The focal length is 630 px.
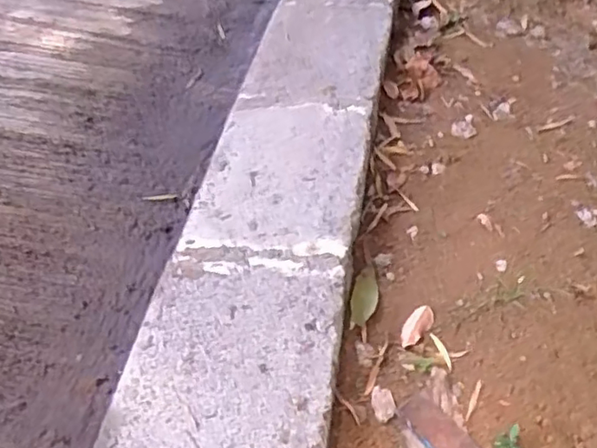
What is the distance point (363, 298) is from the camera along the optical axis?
933 millimetres

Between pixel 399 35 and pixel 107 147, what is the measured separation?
695mm

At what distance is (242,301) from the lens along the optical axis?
874mm

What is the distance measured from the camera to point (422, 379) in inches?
33.52

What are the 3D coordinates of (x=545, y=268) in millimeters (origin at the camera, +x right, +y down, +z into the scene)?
(401, 72, 999)

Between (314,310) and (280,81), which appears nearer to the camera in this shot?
(314,310)

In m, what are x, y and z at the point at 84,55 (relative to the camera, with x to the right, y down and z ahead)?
(-0.451, -0.352, 1.373)

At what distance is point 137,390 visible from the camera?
78.5cm

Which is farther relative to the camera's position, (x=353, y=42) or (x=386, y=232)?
(x=353, y=42)

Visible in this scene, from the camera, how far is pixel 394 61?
1359 millimetres

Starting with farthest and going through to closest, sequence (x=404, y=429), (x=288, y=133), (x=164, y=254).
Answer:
(x=288, y=133), (x=164, y=254), (x=404, y=429)

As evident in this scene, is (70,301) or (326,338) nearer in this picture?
(326,338)

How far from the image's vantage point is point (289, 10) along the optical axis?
1465 millimetres

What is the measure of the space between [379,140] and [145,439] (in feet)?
2.32

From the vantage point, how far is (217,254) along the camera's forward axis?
941 mm

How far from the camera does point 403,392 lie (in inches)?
32.93

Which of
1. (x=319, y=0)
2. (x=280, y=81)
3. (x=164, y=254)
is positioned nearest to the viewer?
(x=164, y=254)

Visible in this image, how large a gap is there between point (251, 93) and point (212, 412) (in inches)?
26.92

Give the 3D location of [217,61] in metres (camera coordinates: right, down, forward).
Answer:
(-0.173, -0.349, 1.393)

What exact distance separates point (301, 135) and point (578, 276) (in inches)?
20.53

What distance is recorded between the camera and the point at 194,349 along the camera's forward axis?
2.692 ft

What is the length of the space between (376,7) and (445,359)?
33.73 inches

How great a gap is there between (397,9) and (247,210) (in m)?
0.74
